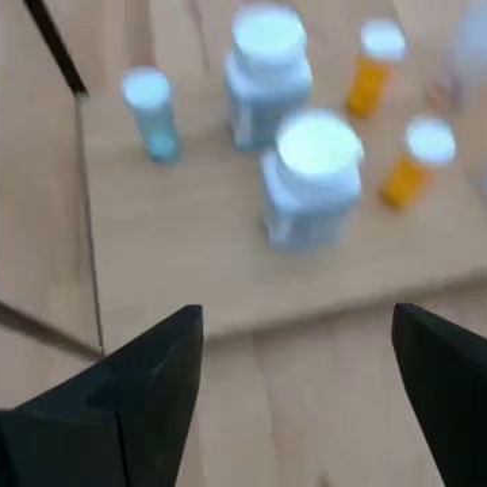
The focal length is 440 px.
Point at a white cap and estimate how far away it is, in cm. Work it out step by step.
Location: (383, 41)
Endpoints: (361, 40), (405, 40)
Size in pixels = 405 - 361 = 44 px
Actual size: about 2.6 cm
Distance from the camera = focal length * actual size / size in pixels = 440 * 2.6 / 44 = 26.0 cm
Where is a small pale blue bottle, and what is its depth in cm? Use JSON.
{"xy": [146, 88], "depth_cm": 24.8}
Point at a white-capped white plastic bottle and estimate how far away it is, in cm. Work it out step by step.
Location: (269, 76)
Endpoints: (226, 80), (309, 69)
Size in pixels = sqrt((309 - 226)^2 + (80 - 69)^2) = 84 px
Actual size: about 4.8 cm
Distance from the camera = focal length * actual size / size in pixels = 440 * 4.8 / 84 = 25.1 cm
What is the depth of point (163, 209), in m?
0.29
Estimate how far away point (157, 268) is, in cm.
27.2
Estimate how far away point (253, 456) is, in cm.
27.3
